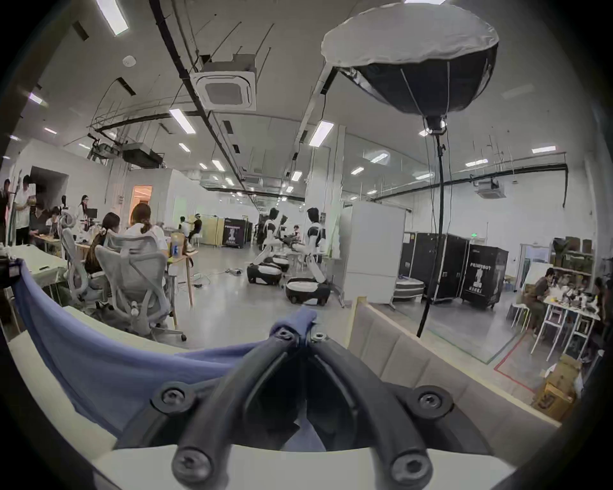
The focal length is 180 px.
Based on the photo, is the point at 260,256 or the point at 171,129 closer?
the point at 260,256

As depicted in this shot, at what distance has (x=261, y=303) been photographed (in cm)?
261.7

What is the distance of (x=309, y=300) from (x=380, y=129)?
557.7 centimetres

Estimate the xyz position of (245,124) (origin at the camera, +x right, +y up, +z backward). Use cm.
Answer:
(-202.1, 403.6, -498.3)

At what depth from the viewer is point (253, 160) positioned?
6748mm

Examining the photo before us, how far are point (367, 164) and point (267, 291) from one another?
5.669 m

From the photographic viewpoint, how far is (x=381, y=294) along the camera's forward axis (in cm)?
292.4

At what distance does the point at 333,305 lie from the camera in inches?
112.81

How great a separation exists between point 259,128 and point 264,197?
2.688 metres

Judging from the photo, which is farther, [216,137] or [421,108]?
[216,137]

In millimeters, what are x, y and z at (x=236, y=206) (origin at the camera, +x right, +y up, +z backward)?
(-2777, 1527, -6788)

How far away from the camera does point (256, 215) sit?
22.774ft

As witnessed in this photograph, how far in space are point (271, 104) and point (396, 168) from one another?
5.161 meters

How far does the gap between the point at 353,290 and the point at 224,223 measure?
5.636m

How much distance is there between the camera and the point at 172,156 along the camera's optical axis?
530.7 cm

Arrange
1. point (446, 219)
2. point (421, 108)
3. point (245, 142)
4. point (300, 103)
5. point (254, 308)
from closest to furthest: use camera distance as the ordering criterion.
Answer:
point (421, 108) < point (254, 308) < point (300, 103) < point (446, 219) < point (245, 142)

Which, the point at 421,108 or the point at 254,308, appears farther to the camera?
the point at 254,308

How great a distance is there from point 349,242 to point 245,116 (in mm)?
5072

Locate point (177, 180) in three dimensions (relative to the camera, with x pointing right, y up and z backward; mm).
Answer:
(-4684, 2376, -5278)

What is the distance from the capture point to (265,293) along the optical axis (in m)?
3.053

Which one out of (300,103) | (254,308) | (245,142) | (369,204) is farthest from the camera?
(245,142)

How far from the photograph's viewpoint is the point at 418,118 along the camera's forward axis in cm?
368.5

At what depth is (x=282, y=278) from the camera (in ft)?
12.220
